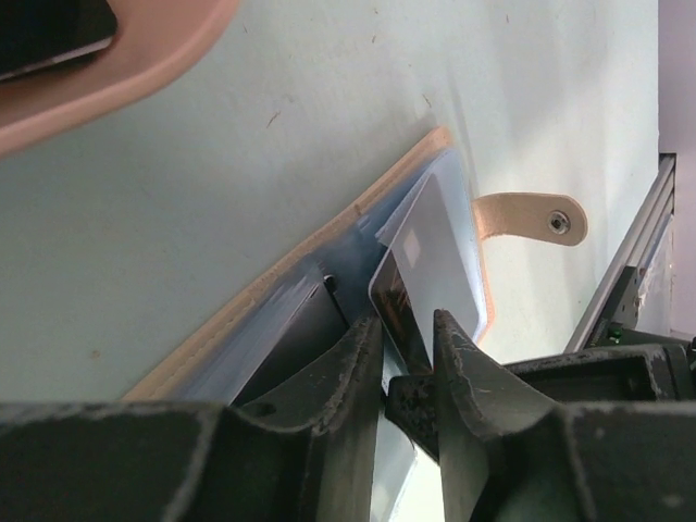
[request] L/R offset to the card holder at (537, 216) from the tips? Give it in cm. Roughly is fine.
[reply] right: 5 cm
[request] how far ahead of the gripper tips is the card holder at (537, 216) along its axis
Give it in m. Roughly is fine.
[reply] approx. 0.06 m
